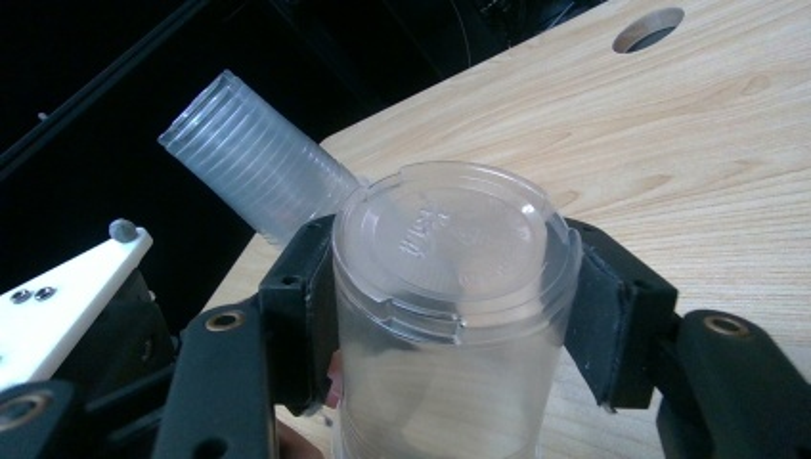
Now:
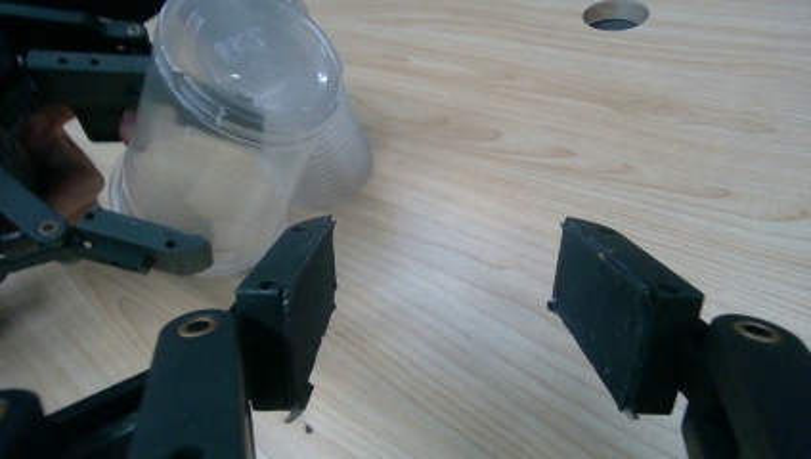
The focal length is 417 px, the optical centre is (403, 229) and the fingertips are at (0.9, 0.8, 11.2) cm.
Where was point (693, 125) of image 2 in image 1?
[804, 83]
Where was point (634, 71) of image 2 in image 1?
[696, 67]
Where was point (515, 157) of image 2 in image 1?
[604, 208]
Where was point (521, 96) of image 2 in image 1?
[584, 147]
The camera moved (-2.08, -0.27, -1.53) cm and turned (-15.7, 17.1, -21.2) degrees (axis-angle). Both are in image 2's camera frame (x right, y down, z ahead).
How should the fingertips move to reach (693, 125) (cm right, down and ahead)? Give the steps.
Same point in image 1: (804, 83)
Lens distortion: small, but the parallax is too slight for a reliable depth
Depth ≈ 25.5 cm
Right of the camera ≈ 17.9 cm
Down from the camera ≈ -6.5 cm
Offset = (right, down, depth) − fingertips = (17.9, -6.5, 25.5) − (0.9, 0.8, 11.2) = (17.0, -7.3, 14.3) cm
Between the fingers? no
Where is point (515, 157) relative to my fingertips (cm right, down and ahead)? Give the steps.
Same point in image 1: (604, 208)
Lens distortion: small
With the camera's turn undone = (604, 208) rotated by (15.7, -17.1, 21.2) degrees = (487, 147)
Disparity in x = 487 − 515 = -28 px
Pixels from centre = 487 − 403 = 84 px
Depth = (focal length × move right − pixels from centre × move ahead) / disparity = (417 × (-2.08) − 84 × (-1.53)) / (-28) = (-867.36 − (-128.52)) / (-28) = -738.84 / (-28) = 26.4 cm
Right of the camera = (x − centre x) × depth / focal length = (515 − 403) × 26.4 / 417 = 7.1 cm
Down from the camera = (y − centre y) × depth / focal length = (157 − 229) × 26.4 / 417 = -4.6 cm
Offset = (right, down, depth) − fingertips = (7.1, -4.6, 26.4) − (0.9, 0.8, 11.2) = (6.2, -5.4, 15.2) cm
Between the fingers? no
